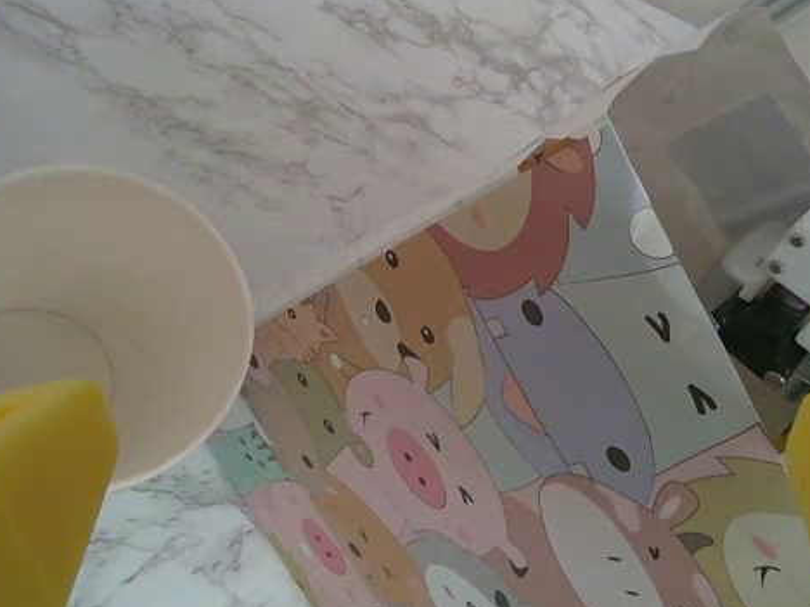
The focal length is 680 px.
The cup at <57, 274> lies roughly 7.6in from the fingertips.
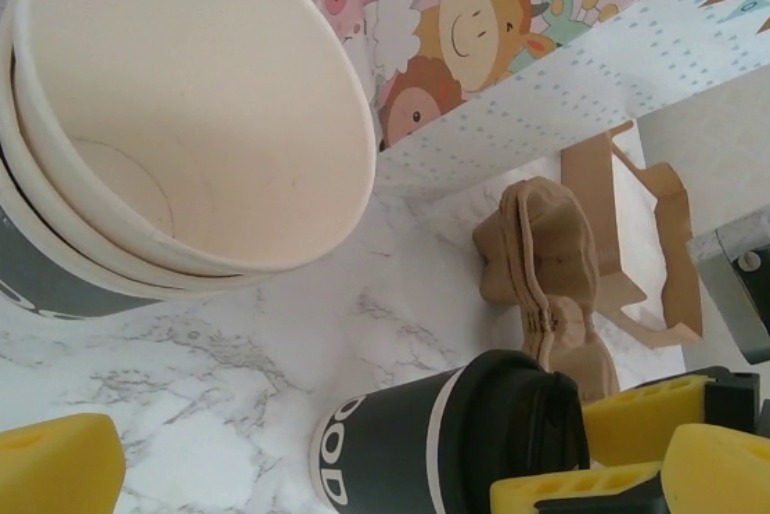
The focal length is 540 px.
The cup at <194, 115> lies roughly 5.6in from the fingertips.
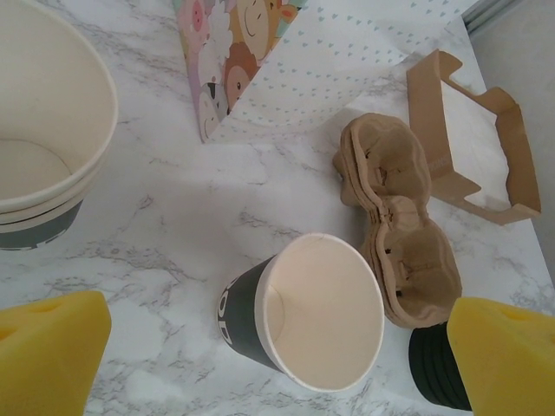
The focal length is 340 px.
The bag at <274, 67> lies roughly 6.8in from the fingertips.
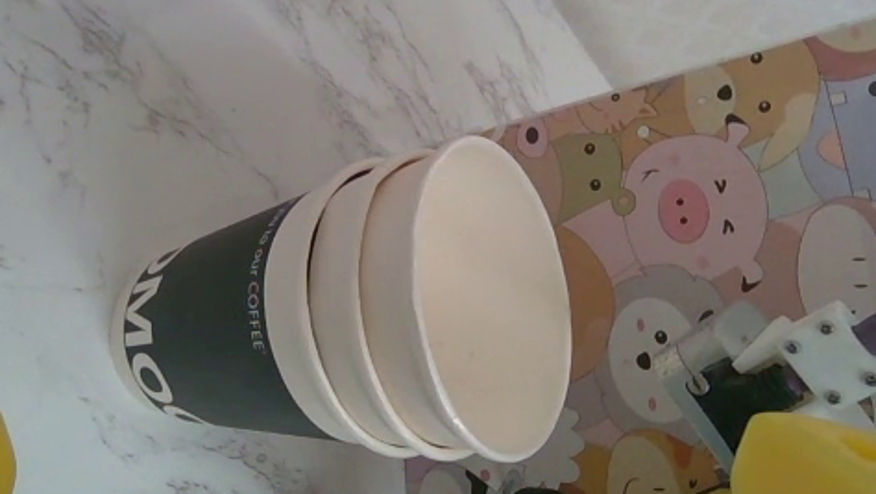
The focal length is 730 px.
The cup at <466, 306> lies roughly 5.3in from the fingertips.
